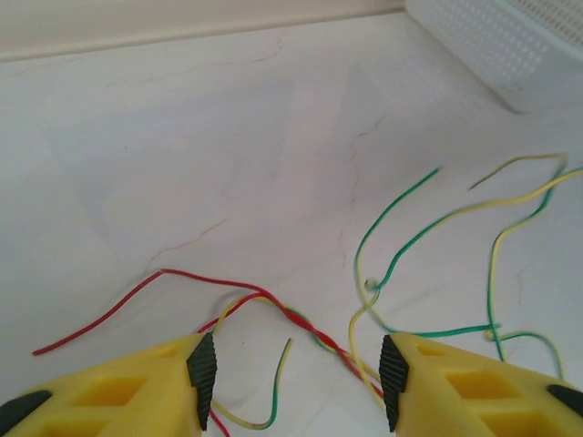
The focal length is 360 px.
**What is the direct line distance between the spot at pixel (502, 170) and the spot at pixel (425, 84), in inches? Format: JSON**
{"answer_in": 6.3}

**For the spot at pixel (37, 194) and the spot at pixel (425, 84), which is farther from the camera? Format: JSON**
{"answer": "spot at pixel (425, 84)"}

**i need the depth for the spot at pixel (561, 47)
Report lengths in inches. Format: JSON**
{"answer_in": 14.7}

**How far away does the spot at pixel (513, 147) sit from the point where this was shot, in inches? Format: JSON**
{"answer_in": 17.0}

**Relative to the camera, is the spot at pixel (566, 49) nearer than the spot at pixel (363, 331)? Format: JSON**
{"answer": false}

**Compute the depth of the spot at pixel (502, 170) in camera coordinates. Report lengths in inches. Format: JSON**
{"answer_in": 15.9}

